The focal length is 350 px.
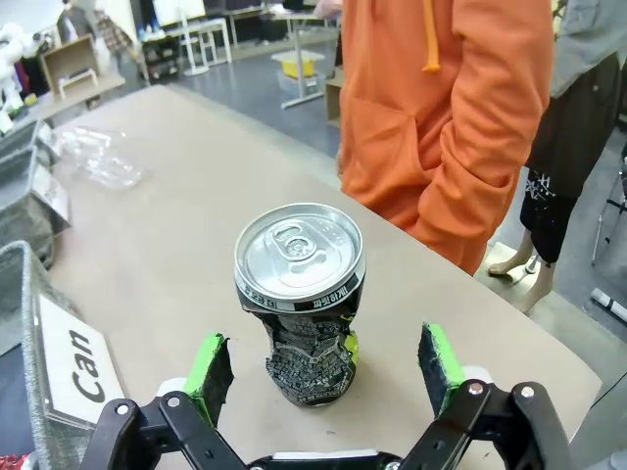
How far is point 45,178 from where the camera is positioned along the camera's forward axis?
1.329 ft

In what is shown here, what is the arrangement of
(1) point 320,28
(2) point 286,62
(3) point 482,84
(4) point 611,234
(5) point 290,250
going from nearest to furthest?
(5) point 290,250 → (3) point 482,84 → (4) point 611,234 → (2) point 286,62 → (1) point 320,28

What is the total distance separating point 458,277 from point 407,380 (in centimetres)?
11.1

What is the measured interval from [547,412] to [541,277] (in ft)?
4.982

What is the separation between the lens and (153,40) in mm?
4235

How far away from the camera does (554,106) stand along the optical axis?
2.733ft

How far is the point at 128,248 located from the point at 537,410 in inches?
15.54

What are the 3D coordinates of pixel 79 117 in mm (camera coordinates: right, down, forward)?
(-685, -366, 833)

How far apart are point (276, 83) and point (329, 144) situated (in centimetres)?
193.4

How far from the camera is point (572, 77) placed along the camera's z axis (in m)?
0.714

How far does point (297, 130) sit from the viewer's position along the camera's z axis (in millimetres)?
2951

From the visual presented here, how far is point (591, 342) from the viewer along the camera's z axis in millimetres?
1186

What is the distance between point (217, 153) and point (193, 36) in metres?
5.385

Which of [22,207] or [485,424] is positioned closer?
[485,424]

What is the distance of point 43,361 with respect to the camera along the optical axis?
0.166m

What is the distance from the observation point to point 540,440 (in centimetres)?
6.9

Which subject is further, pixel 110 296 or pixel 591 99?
pixel 591 99

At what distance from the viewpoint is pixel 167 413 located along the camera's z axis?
0.090 metres

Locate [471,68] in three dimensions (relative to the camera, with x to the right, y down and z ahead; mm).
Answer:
(155, -174, 299)

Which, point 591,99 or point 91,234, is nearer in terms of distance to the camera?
point 91,234

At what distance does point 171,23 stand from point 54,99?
3357 mm

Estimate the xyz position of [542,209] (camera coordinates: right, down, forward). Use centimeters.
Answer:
(79.2, -12.0, 106.1)

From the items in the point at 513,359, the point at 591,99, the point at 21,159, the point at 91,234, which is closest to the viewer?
the point at 513,359
